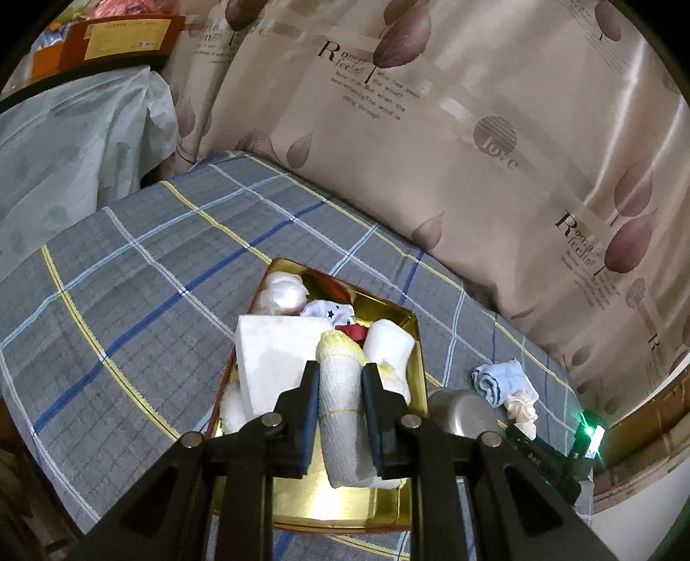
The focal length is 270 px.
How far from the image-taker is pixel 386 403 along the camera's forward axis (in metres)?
0.088

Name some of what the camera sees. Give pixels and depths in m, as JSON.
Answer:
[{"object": "cream scrunchie", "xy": [522, 409], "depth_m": 0.307}, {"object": "white roll", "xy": [388, 347], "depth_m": 0.255}, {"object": "grey checked bedspread", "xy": [129, 268], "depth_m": 0.218}, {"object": "gold tin", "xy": [345, 507], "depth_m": 0.174}, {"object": "rolled white sock", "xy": [342, 414], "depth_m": 0.096}, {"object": "steel bowl", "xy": [461, 409], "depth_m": 0.247}]

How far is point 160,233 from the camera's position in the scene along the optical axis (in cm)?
26.6

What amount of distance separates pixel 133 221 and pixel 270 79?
1.192 feet

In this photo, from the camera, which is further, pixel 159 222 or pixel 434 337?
pixel 434 337

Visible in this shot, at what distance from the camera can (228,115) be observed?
1.313 ft

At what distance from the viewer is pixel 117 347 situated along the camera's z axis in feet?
0.553

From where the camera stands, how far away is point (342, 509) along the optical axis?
0.172m

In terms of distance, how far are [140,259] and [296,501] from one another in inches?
11.28

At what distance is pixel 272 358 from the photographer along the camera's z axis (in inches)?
6.19

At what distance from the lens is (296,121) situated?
427 mm

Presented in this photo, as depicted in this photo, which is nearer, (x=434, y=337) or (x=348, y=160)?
(x=434, y=337)

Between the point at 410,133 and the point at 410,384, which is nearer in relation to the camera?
the point at 410,384

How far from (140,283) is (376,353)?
251 millimetres

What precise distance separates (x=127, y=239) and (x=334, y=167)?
1.192 feet

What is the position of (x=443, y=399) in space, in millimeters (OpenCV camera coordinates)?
(118, 117, 270)

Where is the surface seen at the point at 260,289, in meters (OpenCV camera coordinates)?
(-0.072, -0.007, 0.232)

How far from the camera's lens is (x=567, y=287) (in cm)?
37.7
